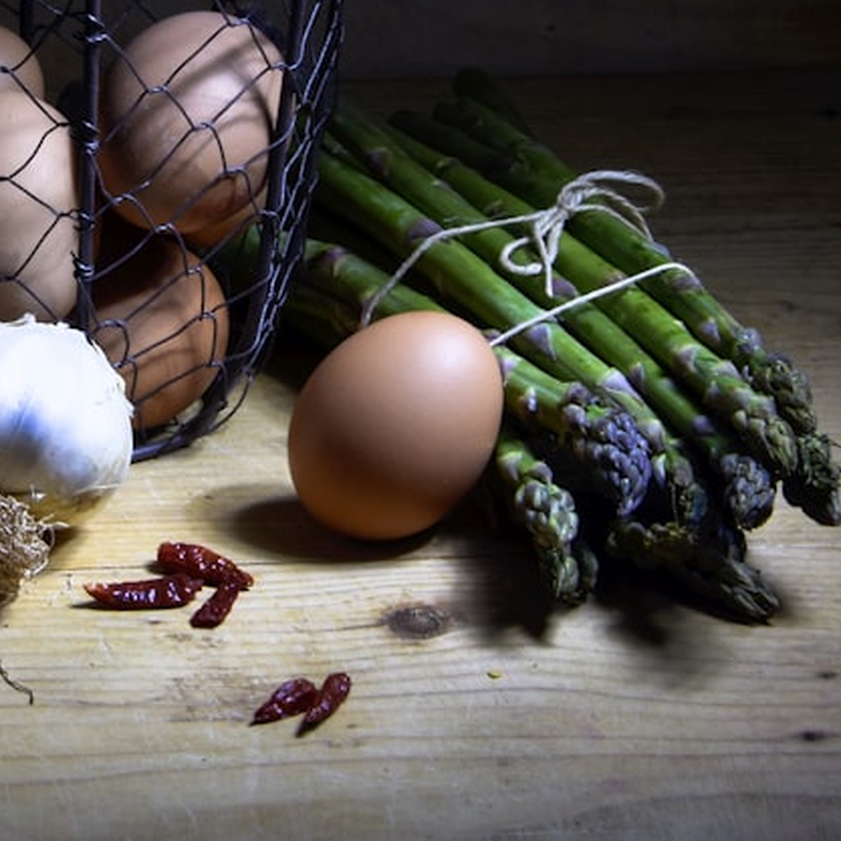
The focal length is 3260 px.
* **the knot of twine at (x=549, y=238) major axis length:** 3.0 inches.
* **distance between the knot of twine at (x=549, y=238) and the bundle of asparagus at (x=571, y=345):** 1.7 inches.
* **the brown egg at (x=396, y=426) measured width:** 1.7 inches.
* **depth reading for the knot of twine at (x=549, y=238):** 30.3 inches.
